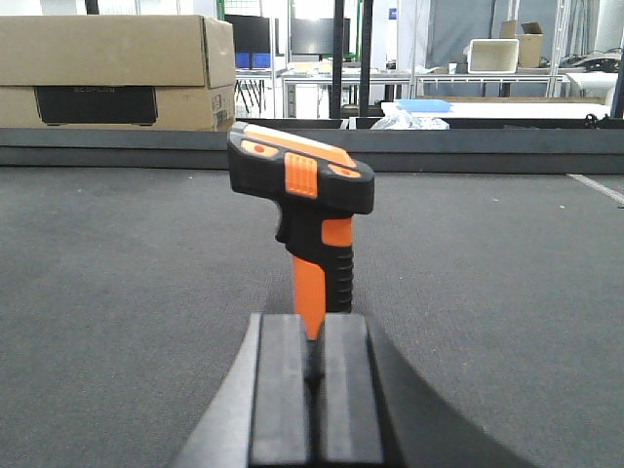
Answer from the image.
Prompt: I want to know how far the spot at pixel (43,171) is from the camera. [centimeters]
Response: 99.8 centimeters

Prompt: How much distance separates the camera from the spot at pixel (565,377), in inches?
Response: 14.5 inches

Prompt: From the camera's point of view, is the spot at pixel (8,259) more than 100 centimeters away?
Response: Nope

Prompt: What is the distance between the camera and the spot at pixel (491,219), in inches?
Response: 27.6 inches

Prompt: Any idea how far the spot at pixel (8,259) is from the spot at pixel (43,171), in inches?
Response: 18.9 inches

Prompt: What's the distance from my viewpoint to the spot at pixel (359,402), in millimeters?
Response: 88 millimeters

